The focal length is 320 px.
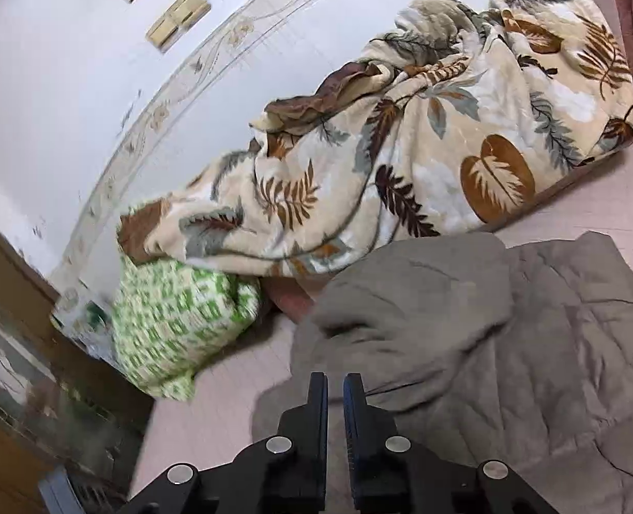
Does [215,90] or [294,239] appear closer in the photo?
[294,239]

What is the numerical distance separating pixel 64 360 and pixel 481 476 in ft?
4.21

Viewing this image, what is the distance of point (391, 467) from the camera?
2.54 inches

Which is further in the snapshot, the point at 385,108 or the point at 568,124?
the point at 385,108

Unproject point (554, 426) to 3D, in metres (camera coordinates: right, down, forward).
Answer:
(0.174, 0.117, 0.158)

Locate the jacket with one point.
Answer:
(568,382)

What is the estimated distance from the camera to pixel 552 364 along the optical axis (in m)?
0.18

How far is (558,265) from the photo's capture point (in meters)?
0.25

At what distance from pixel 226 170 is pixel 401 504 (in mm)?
665

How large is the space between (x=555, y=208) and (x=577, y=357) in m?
0.29

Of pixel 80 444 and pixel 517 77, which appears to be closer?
pixel 517 77

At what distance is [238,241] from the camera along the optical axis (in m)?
0.51

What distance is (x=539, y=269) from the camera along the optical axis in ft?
0.93

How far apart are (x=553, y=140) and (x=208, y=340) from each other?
662 millimetres

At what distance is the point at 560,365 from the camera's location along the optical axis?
0.18 m

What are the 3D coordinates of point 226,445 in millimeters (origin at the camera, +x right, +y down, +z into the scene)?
(-163, 324, 471)

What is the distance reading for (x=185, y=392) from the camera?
0.66 meters

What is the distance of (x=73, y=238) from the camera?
3.047 ft
